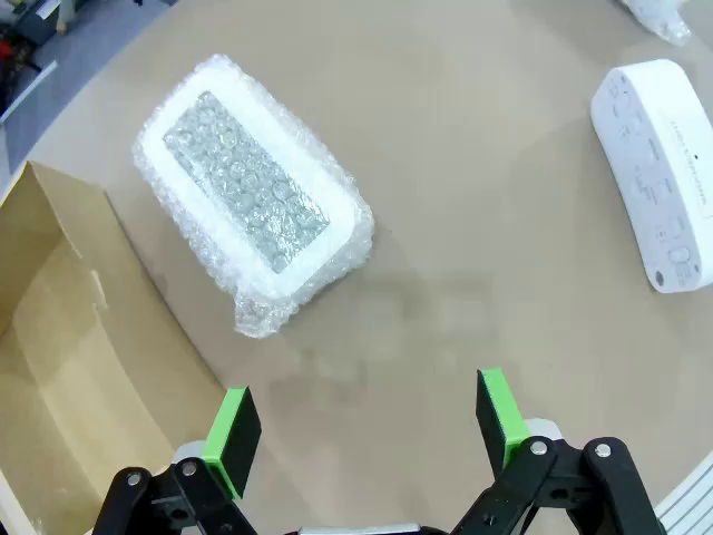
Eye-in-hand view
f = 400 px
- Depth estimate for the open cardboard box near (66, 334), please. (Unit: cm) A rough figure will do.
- Maybe 28 centimetres.
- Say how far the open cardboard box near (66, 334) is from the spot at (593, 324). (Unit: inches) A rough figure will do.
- It's about 16 inches.
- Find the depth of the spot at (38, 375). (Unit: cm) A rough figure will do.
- Roughly 29 centimetres.
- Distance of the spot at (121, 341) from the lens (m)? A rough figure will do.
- 0.19 metres, roughly.
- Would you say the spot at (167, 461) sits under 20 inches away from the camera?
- yes
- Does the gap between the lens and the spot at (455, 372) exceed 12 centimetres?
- yes
